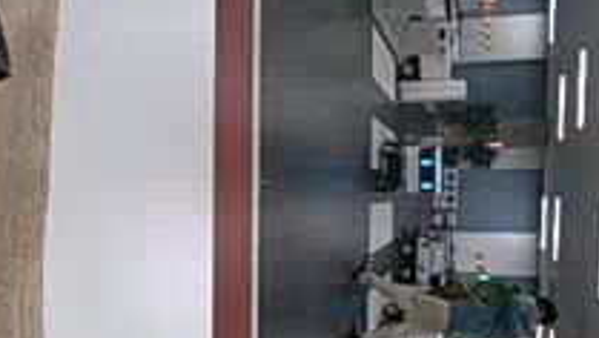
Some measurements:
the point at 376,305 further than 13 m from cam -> No
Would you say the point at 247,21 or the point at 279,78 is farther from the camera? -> point at 279,78
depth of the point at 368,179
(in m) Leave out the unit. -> 6.56
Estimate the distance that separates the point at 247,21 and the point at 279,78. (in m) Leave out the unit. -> 0.55
